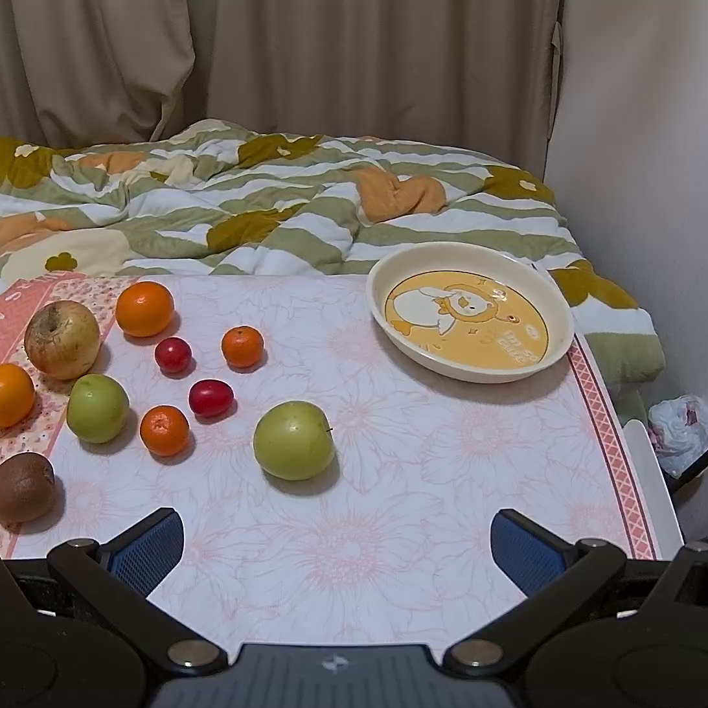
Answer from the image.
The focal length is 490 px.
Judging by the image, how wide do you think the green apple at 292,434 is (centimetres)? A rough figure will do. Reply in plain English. Measured across, the green apple at 292,434 comes to 5 cm.
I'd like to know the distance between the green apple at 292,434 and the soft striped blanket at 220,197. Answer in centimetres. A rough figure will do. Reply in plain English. The 3D distance between the green apple at 292,434 and the soft striped blanket at 220,197 comes to 88 cm.
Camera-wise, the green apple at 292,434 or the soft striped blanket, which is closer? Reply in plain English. Comparing the green apple at 292,434 and the soft striped blanket, the smaller distance from the camera belongs to the green apple.
